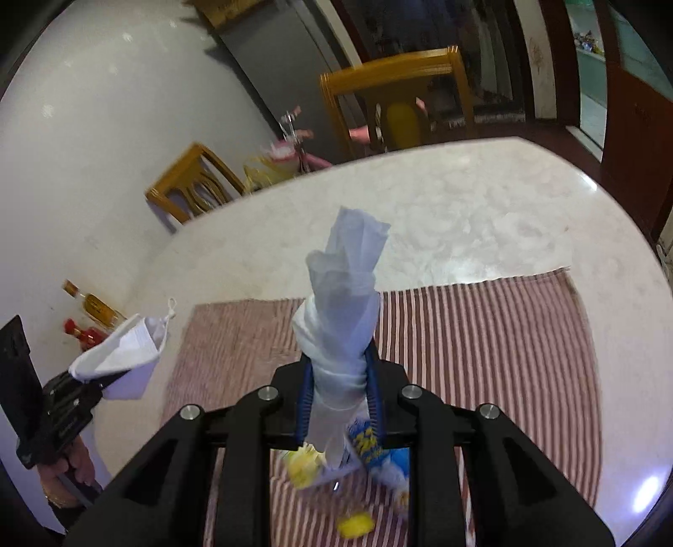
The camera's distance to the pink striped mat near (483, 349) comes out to 22 centimetres.
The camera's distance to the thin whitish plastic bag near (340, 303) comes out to 10 centimetres.
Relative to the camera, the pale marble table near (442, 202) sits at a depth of 36 centimetres.
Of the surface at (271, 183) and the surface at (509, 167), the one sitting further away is the surface at (271, 183).
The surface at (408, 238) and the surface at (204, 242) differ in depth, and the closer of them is the surface at (408, 238).
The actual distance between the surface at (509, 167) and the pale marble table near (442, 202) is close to 16 centimetres.
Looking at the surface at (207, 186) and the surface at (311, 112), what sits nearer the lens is the surface at (207, 186).
